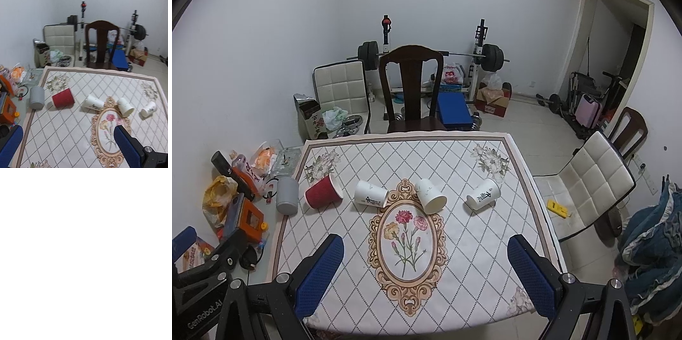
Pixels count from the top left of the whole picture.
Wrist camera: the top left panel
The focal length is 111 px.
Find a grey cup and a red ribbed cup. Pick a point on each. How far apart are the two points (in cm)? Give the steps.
Grey cup: pixel (36, 97), depth ≈ 55.1 cm
Red ribbed cup: pixel (63, 97), depth ≈ 54.7 cm
Offset in the image plane ≈ 13.4 cm
Depth offset = 55.1 - 54.7 = 0.4 cm
Total distance = √(offset in the image plane² + depth offset²) = √(13.4² + 0.4²) = 13.4 cm
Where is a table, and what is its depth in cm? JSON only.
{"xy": [67, 142], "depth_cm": 47.4}
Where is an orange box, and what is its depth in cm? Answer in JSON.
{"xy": [7, 110], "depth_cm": 50.0}
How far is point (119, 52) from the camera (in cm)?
177.5
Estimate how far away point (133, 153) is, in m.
0.072
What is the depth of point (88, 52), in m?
1.279
